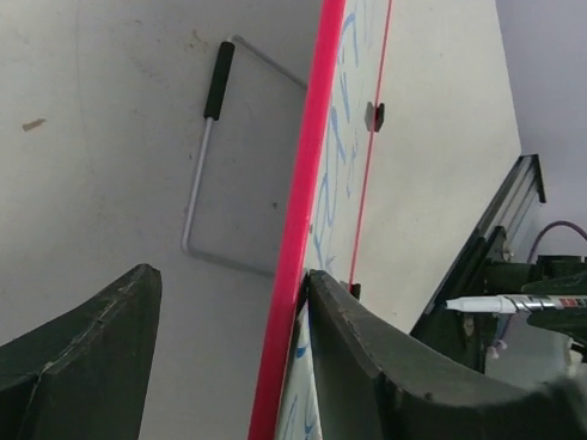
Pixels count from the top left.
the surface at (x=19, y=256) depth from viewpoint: 0.239 meters
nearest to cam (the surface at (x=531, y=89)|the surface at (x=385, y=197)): The surface at (x=385, y=197)
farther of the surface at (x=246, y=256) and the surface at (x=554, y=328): The surface at (x=246, y=256)
